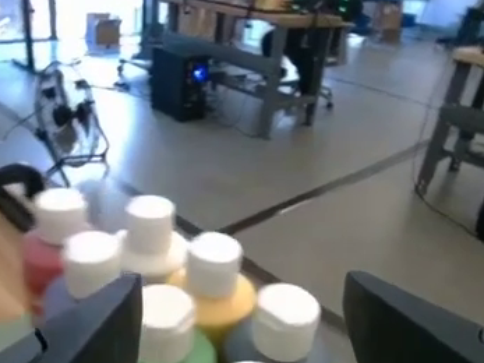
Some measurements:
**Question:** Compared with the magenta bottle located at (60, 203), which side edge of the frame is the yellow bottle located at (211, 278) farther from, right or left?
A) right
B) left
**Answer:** B)

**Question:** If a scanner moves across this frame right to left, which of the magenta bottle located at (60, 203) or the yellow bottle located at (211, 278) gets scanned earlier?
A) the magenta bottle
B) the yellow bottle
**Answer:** B)

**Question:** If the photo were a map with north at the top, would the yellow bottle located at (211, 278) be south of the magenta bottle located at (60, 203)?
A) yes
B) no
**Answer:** A)

